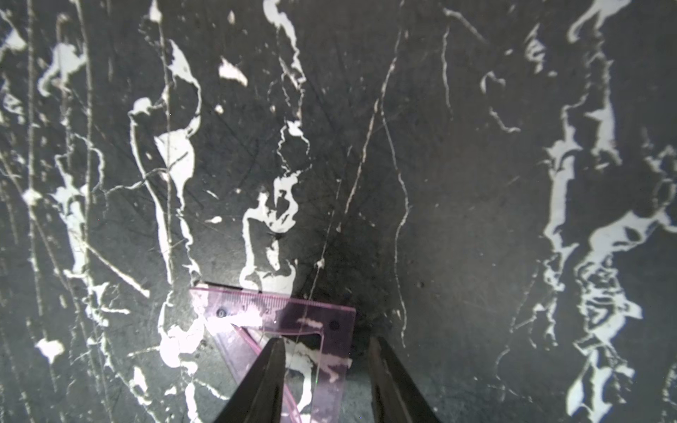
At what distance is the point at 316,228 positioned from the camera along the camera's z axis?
95 mm

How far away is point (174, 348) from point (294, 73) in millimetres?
118

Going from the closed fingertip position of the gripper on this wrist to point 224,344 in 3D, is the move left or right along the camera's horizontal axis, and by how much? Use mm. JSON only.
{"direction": "left", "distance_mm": 46}

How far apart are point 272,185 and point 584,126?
0.119 metres

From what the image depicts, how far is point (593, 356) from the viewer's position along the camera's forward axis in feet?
0.334

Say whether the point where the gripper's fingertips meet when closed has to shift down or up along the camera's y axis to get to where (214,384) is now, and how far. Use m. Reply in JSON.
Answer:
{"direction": "down", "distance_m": 0.021}

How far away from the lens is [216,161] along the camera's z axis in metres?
0.092

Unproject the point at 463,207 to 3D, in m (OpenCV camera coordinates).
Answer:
(0.053, -0.002, 0.093)

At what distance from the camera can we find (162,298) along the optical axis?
0.101 meters

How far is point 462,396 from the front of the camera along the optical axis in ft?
0.347

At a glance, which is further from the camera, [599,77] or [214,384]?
[214,384]

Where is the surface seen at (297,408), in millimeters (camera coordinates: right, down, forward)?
(-14, 82, 108)

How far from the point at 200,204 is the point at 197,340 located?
56 mm

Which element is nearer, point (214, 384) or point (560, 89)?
point (560, 89)

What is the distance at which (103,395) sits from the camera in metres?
0.109

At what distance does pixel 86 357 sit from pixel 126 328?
24 mm

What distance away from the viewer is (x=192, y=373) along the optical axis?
0.106 meters

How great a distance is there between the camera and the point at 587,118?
0.088 metres

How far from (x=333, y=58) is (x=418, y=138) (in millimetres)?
42

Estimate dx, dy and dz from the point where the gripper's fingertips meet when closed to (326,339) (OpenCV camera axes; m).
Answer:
(-0.002, 0.000, 0.007)

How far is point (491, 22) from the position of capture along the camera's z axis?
8.3cm

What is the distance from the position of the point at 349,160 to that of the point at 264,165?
0.108 ft

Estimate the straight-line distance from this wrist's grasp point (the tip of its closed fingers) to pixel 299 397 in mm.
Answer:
32

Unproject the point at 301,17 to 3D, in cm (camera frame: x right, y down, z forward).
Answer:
(-1.0, -6.5, 8.4)
